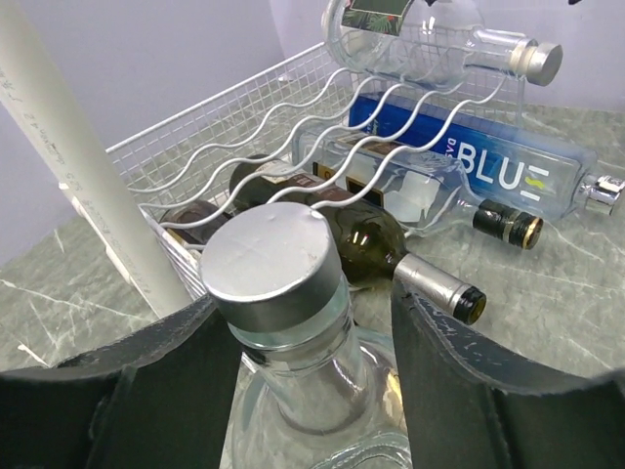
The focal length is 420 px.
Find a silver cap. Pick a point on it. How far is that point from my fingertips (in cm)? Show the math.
Where the fingertips would meet: at (319, 286), depth ~ 14.9 cm
Silver cap: at (270, 261), depth ~ 9.6 cm
Ahead = object depth - fingertip depth = 9.6 - 14.9 = -5.3 cm
Right of the fingertips ~ -0.9 cm
Down from the fingertips ~ -1.2 cm
Straight-line distance = sqrt(ahead**2 + right**2 + down**2) = sqrt((-5.3)**2 + (-0.9)**2 + (-1.2)**2) = 5.5 cm
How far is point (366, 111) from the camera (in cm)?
49.5
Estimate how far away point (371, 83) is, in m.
0.469
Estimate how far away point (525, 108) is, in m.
0.586
